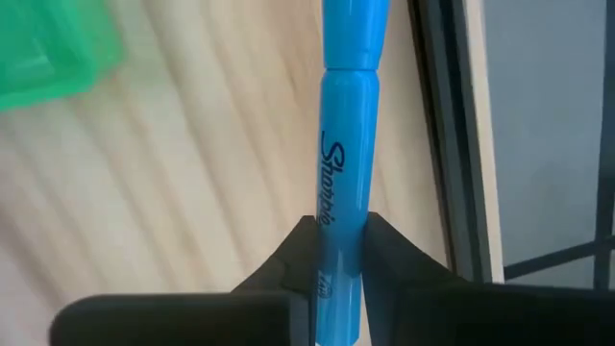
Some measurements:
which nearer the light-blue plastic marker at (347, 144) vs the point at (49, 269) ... light-blue plastic marker at (347, 144)
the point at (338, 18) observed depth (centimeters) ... 8
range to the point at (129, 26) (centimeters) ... 16
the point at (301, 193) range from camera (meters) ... 0.19
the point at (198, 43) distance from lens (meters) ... 0.16
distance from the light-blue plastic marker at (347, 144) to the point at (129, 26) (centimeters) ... 14
